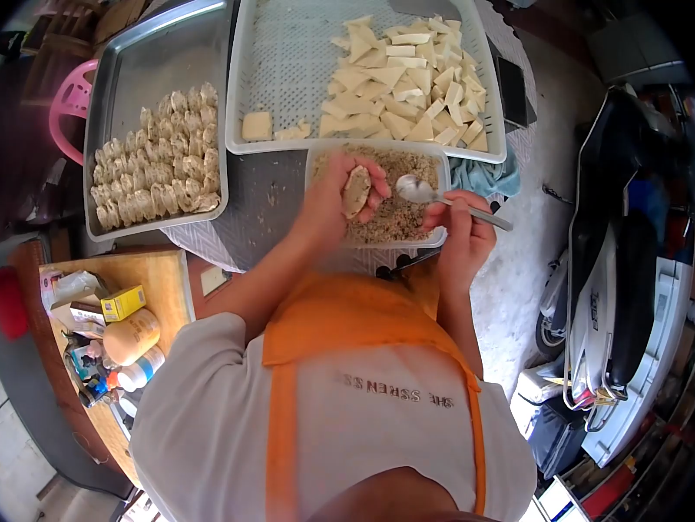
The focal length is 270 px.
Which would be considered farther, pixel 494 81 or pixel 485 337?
pixel 485 337

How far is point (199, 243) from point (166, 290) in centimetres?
25.9

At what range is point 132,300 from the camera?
1.591 ft

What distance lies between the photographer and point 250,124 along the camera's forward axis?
362mm

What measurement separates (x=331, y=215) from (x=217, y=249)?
9.76 inches

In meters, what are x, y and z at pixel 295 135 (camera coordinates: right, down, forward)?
(-0.077, -0.192, 0.370)

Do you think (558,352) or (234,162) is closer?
(234,162)

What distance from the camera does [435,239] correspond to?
39.4 cm

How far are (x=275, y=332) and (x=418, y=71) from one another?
416mm

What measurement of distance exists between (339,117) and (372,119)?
5.1 centimetres

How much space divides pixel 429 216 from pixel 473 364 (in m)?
0.24

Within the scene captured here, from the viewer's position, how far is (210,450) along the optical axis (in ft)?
0.39

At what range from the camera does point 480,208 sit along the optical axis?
0.27 m

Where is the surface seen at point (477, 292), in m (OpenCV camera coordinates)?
(0.684, 0.157, 1.277)

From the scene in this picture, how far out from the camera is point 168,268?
546mm

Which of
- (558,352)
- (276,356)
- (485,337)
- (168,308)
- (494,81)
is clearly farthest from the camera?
(485,337)

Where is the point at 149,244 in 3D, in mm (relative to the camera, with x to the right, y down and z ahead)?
(-959, -94, 1041)

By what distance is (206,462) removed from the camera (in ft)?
0.36

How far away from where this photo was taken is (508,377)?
1366 mm

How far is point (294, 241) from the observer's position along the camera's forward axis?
0.29 m

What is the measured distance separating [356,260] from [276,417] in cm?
31.3

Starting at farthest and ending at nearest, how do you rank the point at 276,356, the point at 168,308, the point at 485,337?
the point at 485,337, the point at 168,308, the point at 276,356

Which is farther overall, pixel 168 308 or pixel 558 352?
pixel 558 352
